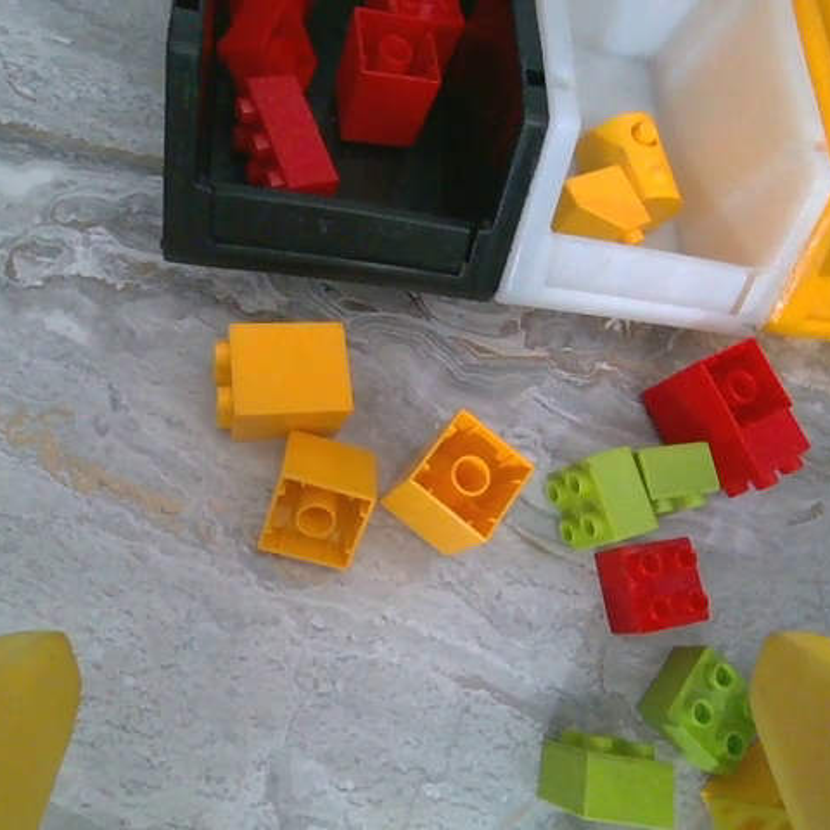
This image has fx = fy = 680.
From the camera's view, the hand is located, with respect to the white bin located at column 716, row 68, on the left.
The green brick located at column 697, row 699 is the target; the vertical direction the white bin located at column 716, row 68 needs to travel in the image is down.
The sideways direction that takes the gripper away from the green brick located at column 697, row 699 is left.
